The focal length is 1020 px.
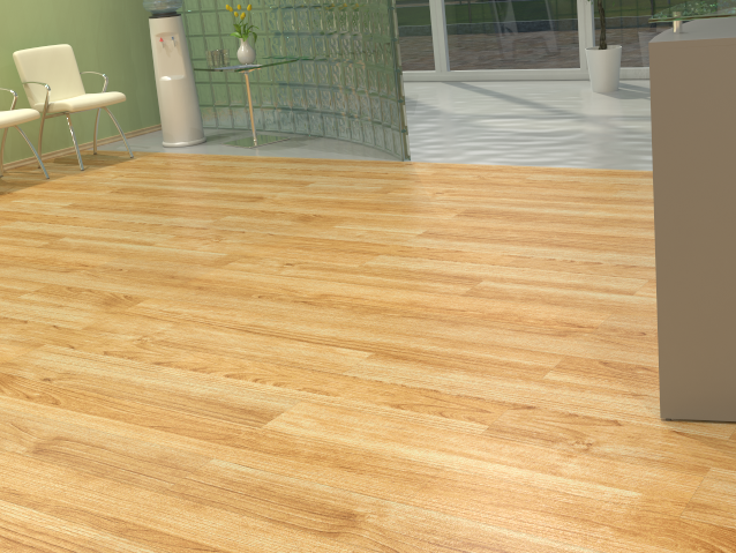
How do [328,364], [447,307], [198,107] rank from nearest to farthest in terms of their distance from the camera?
[328,364] < [447,307] < [198,107]

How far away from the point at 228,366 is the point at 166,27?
4.98 m

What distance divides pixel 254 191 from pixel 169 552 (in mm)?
4029

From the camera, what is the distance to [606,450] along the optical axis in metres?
2.78

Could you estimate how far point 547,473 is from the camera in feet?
8.86

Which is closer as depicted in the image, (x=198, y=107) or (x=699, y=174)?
(x=699, y=174)

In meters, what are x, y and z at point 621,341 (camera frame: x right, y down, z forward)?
(0.87, 0.22, 3.49)

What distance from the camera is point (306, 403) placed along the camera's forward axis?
10.8ft

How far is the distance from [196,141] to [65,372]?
15.4 feet

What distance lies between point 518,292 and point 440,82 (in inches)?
266

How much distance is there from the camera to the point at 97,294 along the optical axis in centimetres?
467

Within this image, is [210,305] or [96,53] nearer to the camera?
[210,305]

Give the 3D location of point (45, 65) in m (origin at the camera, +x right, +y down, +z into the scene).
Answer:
(-2.45, -1.61, 7.93)

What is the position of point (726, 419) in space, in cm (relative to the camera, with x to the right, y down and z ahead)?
(101, 40, 283)

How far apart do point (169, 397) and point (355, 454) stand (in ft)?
2.73

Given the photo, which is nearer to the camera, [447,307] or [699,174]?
[699,174]

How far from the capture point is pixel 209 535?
2623 mm

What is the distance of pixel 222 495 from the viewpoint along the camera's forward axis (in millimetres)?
2804

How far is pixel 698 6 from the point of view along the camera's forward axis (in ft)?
9.17

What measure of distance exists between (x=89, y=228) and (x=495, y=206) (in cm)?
231

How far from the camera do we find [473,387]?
10.7 ft

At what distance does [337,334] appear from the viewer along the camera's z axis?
387 centimetres

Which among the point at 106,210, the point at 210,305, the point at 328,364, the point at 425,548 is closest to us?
the point at 425,548
